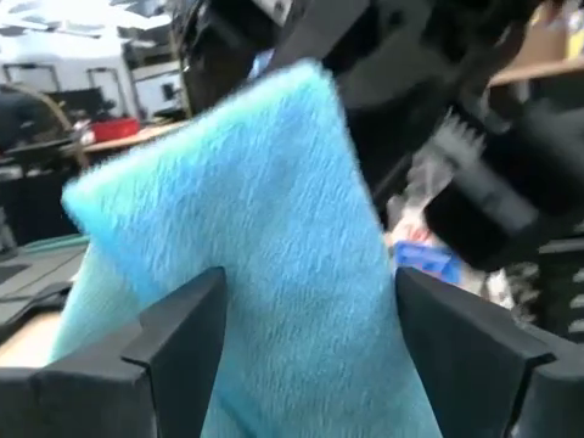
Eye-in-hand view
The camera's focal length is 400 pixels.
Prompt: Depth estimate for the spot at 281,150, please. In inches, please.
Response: 4.1 inches

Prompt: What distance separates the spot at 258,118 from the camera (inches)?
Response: 4.0 inches

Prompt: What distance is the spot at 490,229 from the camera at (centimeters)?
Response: 15.2 centimeters

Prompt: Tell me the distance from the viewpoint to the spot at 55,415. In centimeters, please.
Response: 3.7 centimeters

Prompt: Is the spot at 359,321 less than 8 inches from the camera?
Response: yep

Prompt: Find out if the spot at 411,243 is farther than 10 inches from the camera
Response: yep

